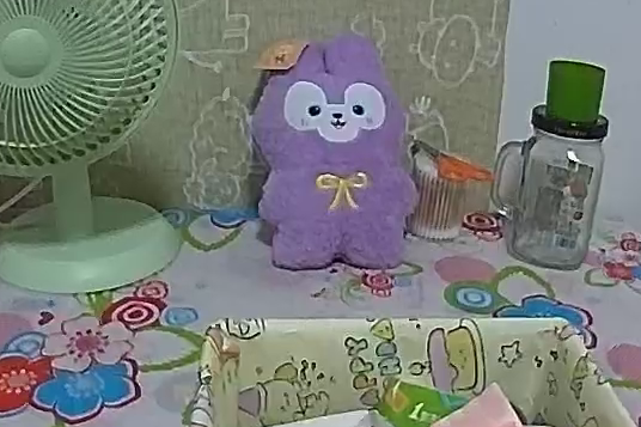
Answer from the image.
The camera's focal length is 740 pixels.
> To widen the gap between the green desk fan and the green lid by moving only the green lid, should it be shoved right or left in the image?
right
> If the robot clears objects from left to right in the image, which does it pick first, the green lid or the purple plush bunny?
the purple plush bunny
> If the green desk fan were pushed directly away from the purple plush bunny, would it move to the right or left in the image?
left
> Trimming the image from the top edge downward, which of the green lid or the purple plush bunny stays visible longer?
the purple plush bunny
